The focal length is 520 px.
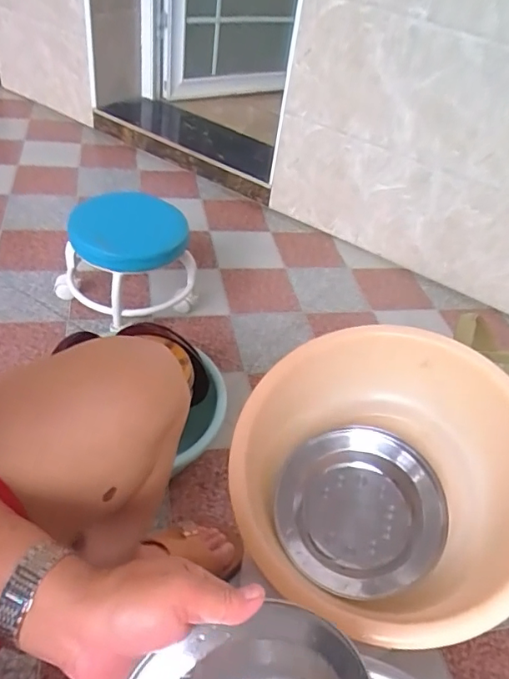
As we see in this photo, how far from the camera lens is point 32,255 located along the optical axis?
1.337 m

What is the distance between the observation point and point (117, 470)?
42.8cm

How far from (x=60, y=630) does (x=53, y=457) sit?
12.8cm

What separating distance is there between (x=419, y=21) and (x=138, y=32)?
4.309 ft

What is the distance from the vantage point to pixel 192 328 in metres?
1.207

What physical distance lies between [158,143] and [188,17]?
80.5 cm

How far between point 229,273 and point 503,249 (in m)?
0.686

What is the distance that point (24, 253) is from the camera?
4.404ft

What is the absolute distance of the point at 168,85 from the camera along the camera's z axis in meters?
2.045

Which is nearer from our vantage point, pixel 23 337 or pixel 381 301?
pixel 23 337

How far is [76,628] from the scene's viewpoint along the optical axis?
0.322m

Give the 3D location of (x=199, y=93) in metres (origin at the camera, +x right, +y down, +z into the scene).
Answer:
(-0.215, -0.951, 1.994)

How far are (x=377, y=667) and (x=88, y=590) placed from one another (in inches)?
11.46

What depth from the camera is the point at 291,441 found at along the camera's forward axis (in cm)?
69.0

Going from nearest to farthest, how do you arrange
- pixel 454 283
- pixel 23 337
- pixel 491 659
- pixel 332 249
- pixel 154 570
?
1. pixel 154 570
2. pixel 491 659
3. pixel 23 337
4. pixel 454 283
5. pixel 332 249

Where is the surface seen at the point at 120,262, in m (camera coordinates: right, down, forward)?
(-0.265, -0.153, 1.019)

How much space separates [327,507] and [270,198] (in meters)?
1.189

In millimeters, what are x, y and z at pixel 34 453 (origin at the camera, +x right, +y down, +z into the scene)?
(-172, 89, 404)

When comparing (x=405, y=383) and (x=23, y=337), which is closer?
(x=405, y=383)

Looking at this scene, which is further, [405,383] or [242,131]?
[242,131]

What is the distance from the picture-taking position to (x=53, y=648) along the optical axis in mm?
325

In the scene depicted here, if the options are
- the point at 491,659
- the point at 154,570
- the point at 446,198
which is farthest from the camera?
the point at 446,198

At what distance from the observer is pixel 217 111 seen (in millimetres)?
2012
